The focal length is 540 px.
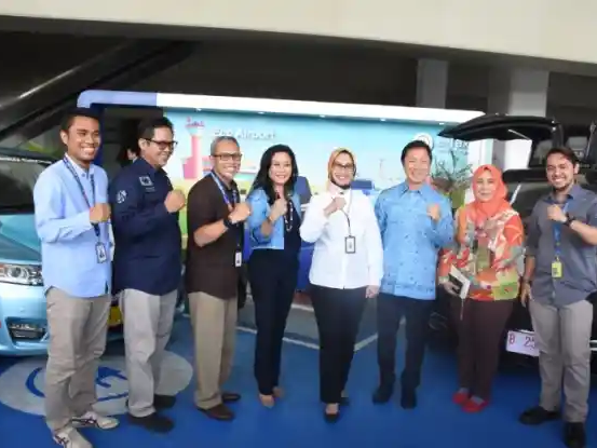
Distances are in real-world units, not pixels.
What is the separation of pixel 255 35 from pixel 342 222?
4.91 meters

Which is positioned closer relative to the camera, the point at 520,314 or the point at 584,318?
the point at 584,318

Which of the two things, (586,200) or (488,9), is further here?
(488,9)

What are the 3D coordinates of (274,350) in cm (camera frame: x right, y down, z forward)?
(-14, 72, 310)

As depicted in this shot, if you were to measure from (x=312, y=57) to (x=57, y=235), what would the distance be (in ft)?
30.5

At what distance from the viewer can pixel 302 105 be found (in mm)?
5137

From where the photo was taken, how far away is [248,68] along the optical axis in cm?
1084

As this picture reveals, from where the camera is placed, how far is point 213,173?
2.96 m

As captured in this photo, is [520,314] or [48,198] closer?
[48,198]

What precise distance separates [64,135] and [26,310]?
1192 mm

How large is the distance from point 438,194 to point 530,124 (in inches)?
49.5

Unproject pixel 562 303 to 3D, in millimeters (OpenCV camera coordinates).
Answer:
(1369, 413, 2775)

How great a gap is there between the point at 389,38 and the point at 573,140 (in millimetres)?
2829

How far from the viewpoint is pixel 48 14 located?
642cm

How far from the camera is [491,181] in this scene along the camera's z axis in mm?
3056

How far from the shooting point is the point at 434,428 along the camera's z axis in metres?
3.00

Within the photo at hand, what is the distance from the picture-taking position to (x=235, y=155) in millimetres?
2929

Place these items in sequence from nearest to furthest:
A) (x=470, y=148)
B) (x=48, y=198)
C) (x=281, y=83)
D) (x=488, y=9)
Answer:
1. (x=48, y=198)
2. (x=470, y=148)
3. (x=488, y=9)
4. (x=281, y=83)

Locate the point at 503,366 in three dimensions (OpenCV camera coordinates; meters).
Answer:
(1.47, 1.02, 3.86)

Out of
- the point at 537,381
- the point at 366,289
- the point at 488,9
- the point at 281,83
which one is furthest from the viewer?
the point at 281,83

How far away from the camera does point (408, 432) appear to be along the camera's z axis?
9.67ft

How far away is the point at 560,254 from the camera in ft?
9.24

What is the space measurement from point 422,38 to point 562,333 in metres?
5.29
